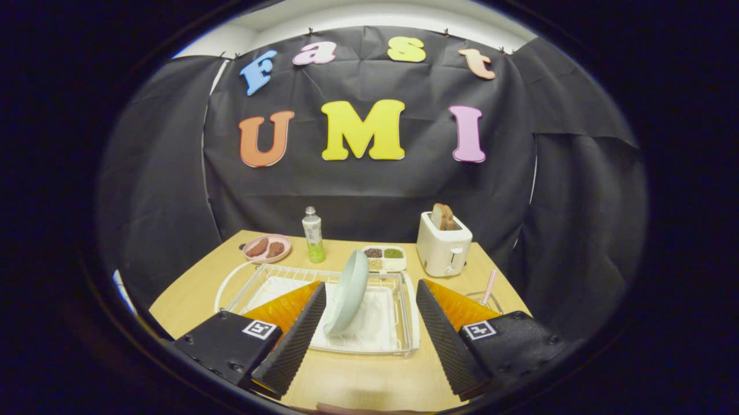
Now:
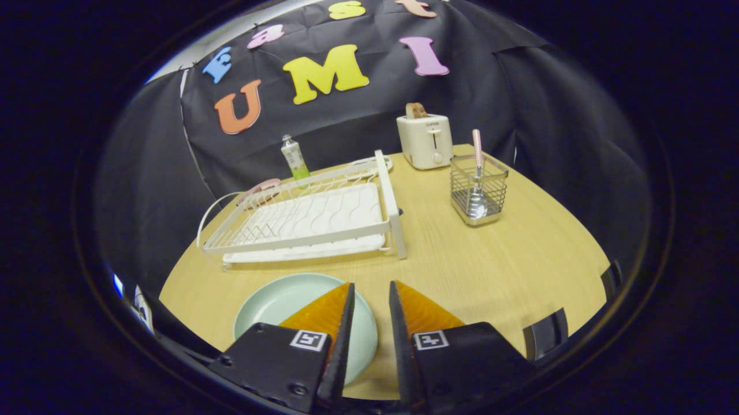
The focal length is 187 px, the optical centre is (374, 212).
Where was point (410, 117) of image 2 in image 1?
[437, 223]
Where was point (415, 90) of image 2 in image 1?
[446, 176]
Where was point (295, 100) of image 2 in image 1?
[324, 154]
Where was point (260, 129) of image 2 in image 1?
[279, 172]
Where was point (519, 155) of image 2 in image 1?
[517, 247]
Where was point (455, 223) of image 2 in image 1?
hidden
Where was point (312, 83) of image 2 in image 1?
[347, 139]
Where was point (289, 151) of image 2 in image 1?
[310, 228]
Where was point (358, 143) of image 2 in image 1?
[375, 219]
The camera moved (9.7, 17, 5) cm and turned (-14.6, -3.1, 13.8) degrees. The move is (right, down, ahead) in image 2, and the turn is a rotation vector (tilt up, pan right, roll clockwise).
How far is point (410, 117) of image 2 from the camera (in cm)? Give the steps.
Match in image 1: (437, 223)
Lens distortion: too large to triangulate
Depth by eye ≈ 45.1 cm
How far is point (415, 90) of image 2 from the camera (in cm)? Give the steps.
Match in image 1: (446, 176)
Lens distortion: too large to triangulate
Depth by eye ≈ 62.0 cm
